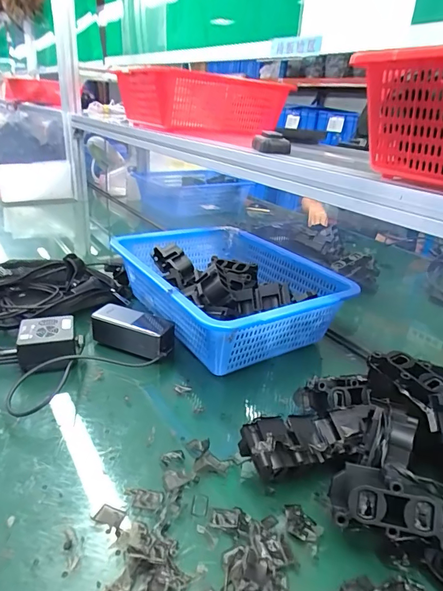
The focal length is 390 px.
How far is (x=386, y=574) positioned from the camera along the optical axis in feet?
1.172

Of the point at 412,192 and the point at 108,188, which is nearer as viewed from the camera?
the point at 412,192

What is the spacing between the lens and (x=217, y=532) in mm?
378

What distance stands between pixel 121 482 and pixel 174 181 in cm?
141.7

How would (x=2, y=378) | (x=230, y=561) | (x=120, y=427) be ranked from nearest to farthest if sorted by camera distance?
(x=230, y=561) < (x=120, y=427) < (x=2, y=378)

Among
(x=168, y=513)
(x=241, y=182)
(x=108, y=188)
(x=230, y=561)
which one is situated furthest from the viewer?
(x=108, y=188)

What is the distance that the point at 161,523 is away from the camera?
1.259ft

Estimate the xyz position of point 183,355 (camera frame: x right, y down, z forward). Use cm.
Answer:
(-6.3, 9.9, 65.3)

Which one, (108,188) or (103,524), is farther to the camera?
(108,188)

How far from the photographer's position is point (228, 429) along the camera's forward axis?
502mm

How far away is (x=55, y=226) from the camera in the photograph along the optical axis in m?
1.736

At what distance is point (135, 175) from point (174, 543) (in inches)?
56.98

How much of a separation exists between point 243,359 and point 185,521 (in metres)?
0.254

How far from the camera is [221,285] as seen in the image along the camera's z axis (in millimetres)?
649

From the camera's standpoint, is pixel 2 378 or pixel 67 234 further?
pixel 67 234

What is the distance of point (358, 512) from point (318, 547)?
0.061 metres

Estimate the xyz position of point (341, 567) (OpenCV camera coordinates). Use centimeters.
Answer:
(10.9, 24.9, 36.0)

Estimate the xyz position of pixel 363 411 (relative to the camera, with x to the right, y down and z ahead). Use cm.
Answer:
(16.9, 13.8, 46.8)

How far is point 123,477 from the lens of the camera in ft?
1.394

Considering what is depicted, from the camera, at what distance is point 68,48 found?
1.456 meters

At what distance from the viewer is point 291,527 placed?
1.272ft

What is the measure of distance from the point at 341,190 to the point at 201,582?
0.444 m

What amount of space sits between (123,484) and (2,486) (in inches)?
4.90
